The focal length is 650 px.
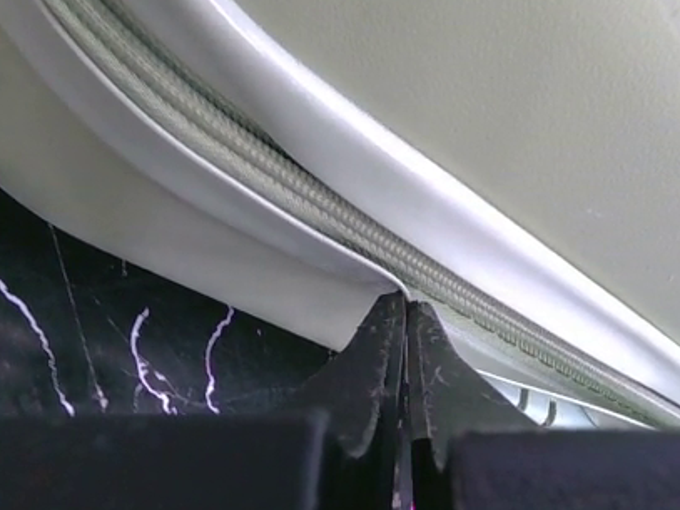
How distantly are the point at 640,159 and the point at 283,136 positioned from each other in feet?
0.23

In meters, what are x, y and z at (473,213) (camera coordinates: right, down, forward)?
(0.028, -0.009, 0.133)

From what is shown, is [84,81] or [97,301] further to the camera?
[97,301]

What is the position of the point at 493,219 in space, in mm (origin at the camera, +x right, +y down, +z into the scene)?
(33, -7, 135)

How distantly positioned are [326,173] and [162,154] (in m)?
0.03

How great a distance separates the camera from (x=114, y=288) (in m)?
0.22

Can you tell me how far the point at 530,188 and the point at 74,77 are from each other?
0.09 m

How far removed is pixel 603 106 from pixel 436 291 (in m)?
0.06

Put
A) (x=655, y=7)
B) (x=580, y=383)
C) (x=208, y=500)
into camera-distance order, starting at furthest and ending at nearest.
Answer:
1. (x=580, y=383)
2. (x=655, y=7)
3. (x=208, y=500)

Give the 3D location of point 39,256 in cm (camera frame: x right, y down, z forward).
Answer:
(-8.9, 0.0, 20.5)

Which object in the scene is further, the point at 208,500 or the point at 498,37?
the point at 498,37

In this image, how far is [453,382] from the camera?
3.66 inches

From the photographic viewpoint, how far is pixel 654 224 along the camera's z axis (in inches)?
5.35

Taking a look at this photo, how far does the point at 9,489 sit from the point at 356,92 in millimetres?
94

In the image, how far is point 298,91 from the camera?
0.11 metres

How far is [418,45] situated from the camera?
10.7 cm

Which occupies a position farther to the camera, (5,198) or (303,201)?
(5,198)

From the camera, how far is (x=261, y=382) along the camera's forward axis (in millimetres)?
246

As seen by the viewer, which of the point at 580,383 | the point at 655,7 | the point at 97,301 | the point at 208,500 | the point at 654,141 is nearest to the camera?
the point at 208,500

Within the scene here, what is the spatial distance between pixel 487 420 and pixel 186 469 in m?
0.05

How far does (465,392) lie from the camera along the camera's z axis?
0.09m

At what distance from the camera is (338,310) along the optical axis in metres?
0.17

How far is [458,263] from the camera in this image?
0.467 ft
